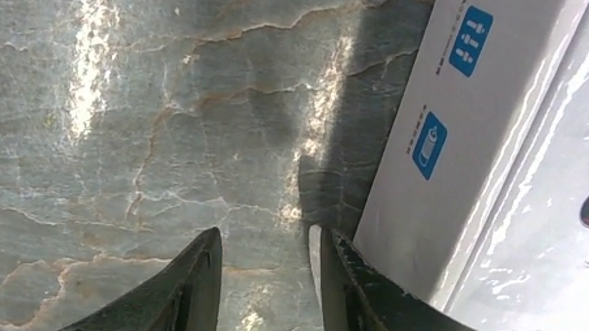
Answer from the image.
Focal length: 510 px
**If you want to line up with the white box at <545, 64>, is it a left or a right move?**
The white box at <545, 64>? right.

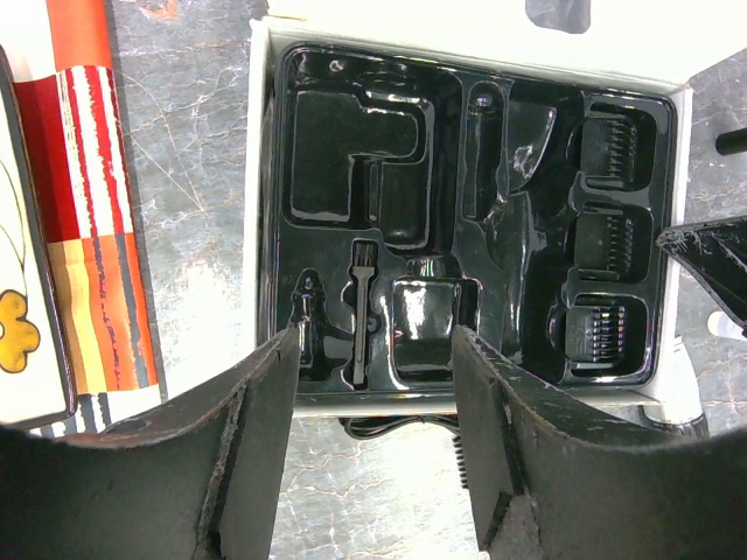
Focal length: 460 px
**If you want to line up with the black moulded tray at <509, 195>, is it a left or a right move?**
The black moulded tray at <509, 195>? right.

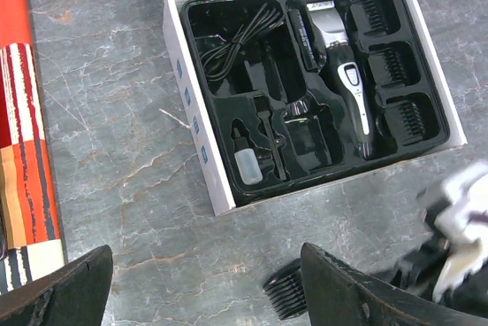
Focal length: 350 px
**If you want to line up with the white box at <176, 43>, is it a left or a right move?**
The white box at <176, 43>? left.

